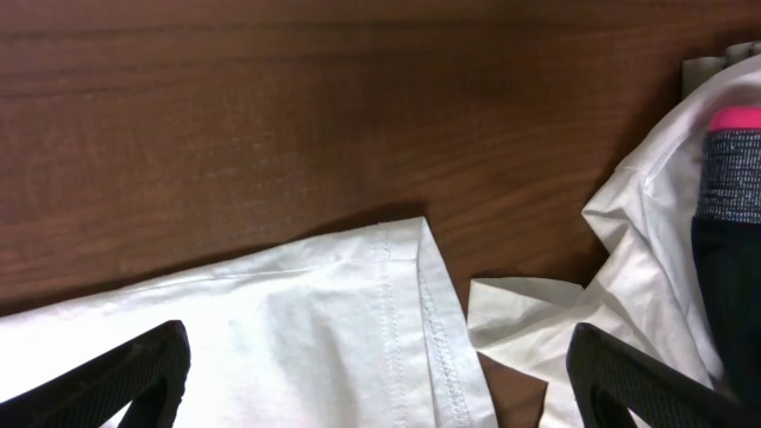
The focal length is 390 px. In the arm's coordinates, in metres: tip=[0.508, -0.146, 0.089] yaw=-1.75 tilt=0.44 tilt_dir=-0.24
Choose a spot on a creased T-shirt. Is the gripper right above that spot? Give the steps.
Creased T-shirt: at (324, 320)
Going straight down, the gripper lands at: (371, 286)
Gap right in the image ≈ -0.023 m
Gap up in the image ≈ -0.016 m
Image right, in the arm's axes = (cos(yaw), sin(yaw)) = (cos(-1.75), sin(-1.75)) = (-0.178, -0.984)
Image up, in the arm's axes = (-sin(yaw), cos(yaw)) = (0.984, -0.178)
Move = gap right × image right + gap up × image up = -0.023 × (-0.178, -0.984) + (-0.016) × (0.984, -0.178) = (-0.012, 0.025) m
Target = tip + move = (0.508, -0.146) + (-0.012, 0.025) = (0.496, -0.121) m
Distance to move = √((-0.012)² + 0.025²) = 0.028 m
Lined up (within 0.02 m)? 0.028 ≥ 0.02, so no
